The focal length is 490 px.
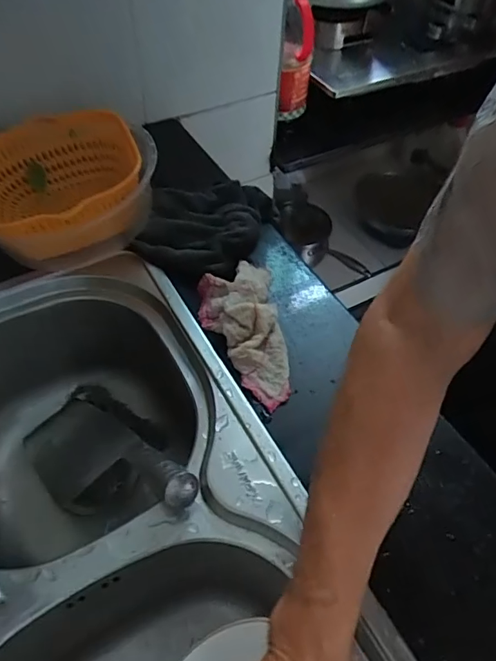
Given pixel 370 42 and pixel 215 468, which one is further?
pixel 370 42

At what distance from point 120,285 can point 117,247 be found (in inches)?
1.84

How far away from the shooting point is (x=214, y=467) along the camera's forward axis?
436 millimetres

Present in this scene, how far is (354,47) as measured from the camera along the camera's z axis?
1.09 meters

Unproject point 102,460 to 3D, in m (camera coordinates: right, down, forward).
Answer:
(-0.152, 0.136, 0.510)

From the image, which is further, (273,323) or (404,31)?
(404,31)

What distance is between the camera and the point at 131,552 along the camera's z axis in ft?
1.34

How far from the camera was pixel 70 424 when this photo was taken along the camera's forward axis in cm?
62.1

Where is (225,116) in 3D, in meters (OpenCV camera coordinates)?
(-0.040, -0.389, 0.894)

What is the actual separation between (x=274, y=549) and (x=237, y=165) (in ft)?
2.78

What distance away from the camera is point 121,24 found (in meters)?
0.58

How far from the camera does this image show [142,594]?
0.52 meters

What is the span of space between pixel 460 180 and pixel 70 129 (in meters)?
0.53

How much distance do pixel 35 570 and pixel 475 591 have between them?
0.35 m

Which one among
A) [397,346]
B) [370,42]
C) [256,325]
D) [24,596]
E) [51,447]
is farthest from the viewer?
[370,42]

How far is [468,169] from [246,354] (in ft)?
0.93

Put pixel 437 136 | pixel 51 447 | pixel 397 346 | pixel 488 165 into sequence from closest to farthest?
1. pixel 488 165
2. pixel 397 346
3. pixel 51 447
4. pixel 437 136

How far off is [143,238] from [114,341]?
150mm

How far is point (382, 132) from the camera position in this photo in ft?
3.46

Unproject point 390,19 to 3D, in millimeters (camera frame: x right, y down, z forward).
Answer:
(325, -712, 1125)

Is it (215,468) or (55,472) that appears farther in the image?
(55,472)

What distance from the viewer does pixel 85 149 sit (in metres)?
0.66

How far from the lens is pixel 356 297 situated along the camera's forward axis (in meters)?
1.57
